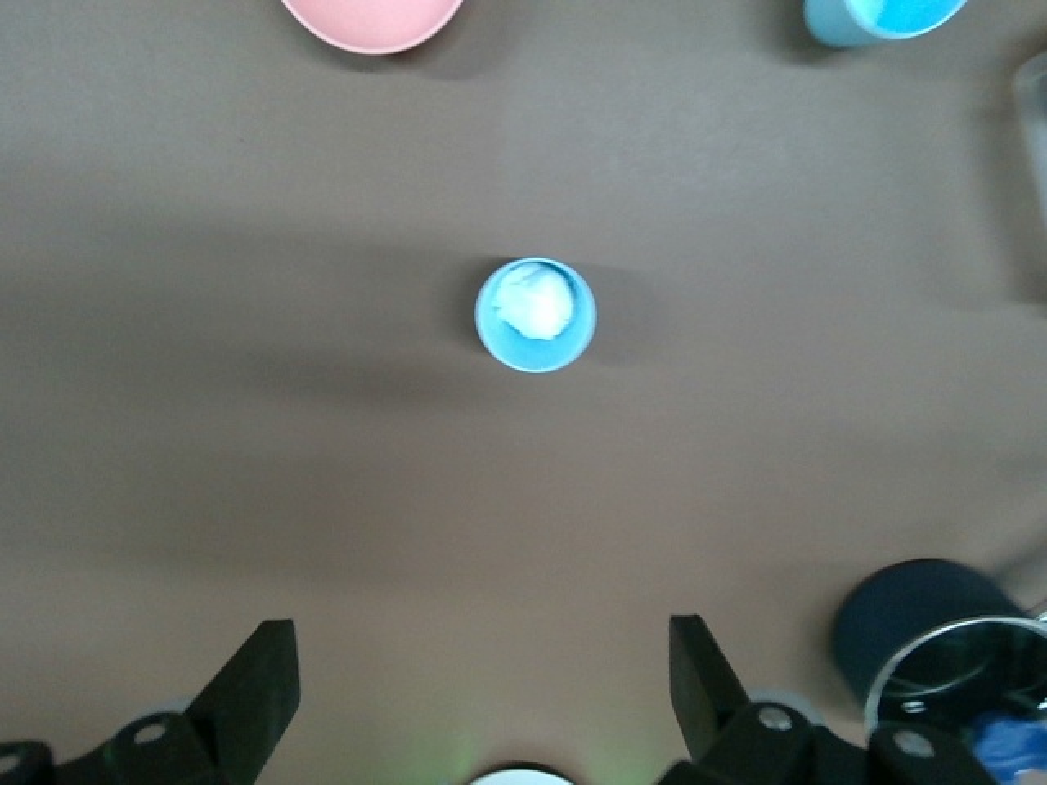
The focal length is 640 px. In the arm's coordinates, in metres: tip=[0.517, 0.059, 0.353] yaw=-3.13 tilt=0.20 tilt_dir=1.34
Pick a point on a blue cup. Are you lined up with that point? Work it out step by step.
Blue cup: pixel (532, 355)
Spot straight below the gripper: (529, 342)
Gap right in the picture ≈ 0.003 m
Gap up in the picture ≈ -0.007 m
Picture right, in the arm's axes = (cos(yaw), sin(yaw)) = (cos(-3.13), sin(-3.13)) = (-1.000, -0.012)
Picture up, in the arm's axes = (-sin(yaw), cos(yaw)) = (0.012, -1.000)
Move = gap right * picture right + gap up * picture up = 0.003 * (-1.000, -0.012) + (-0.007) * (0.012, -1.000) = (-0.003, 0.007) m
Target = tip + move = (0.517, 0.059) + (-0.003, 0.007) = (0.514, 0.066) m
Distance to move = sqrt((-0.003)^2 + 0.007^2) = 0.008 m
Lined up (within 0.02 m)? 0.008 < 0.02, so yes
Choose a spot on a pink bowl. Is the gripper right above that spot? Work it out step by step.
Pink bowl: pixel (354, 25)
Spot straight below the gripper: (529, 342)
Gap right in the picture ≈ -0.113 m
Gap up in the picture ≈ 0.212 m
Picture right, in the arm's axes = (cos(yaw), sin(yaw)) = (cos(-3.13), sin(-3.13)) = (-1.000, -0.012)
Picture up, in the arm's axes = (-sin(yaw), cos(yaw)) = (0.012, -1.000)
Move = gap right * picture right + gap up * picture up = -0.113 * (-1.000, -0.012) + 0.212 * (0.012, -1.000) = (0.116, -0.211) m
Target = tip + move = (0.517, 0.059) + (0.116, -0.211) = (0.633, -0.152) m
Distance to move = sqrt(0.116^2 + (-0.211)^2) = 0.241 m
Lined up (within 0.02 m)? 0.241 >= 0.02, so no
